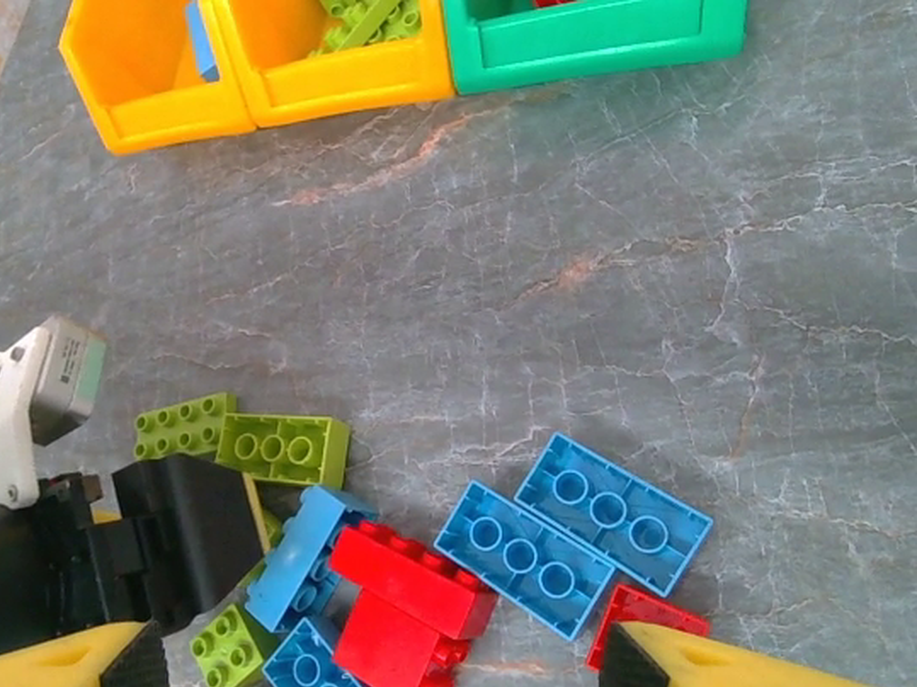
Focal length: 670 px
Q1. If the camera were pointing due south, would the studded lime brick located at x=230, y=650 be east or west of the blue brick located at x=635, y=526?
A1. east

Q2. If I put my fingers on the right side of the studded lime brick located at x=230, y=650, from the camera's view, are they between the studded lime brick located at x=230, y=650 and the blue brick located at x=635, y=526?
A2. yes

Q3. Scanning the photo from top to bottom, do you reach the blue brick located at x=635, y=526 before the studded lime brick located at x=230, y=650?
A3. yes

